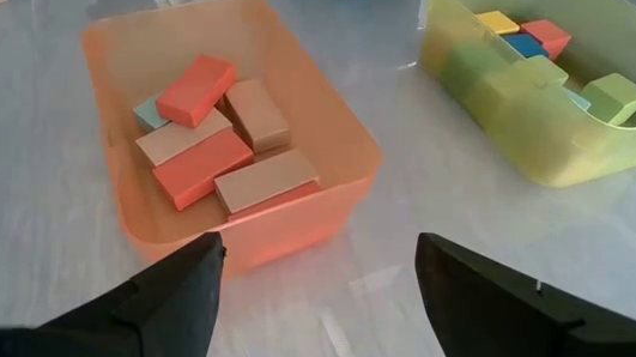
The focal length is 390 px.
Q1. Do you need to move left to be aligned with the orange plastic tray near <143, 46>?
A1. Yes.

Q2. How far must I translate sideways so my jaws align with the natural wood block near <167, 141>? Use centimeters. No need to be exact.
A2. Left by 9 centimeters.

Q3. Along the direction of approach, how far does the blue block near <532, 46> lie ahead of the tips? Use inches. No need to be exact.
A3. 10 inches.

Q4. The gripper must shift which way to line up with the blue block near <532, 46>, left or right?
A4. Right.

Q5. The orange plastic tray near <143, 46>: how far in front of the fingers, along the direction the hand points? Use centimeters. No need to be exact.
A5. 19 centimeters.

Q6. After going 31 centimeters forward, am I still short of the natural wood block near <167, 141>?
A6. No.

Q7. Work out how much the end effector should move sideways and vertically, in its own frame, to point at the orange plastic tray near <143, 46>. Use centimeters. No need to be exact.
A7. Left by 11 centimeters, then up by 5 centimeters.

